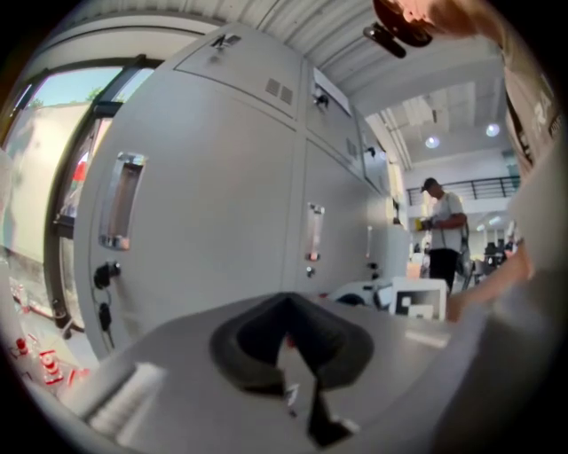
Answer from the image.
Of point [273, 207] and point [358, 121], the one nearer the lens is point [273, 207].
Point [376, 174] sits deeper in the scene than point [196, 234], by 386 millimetres.
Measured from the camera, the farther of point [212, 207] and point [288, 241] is point [288, 241].
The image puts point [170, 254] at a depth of 122 millimetres.
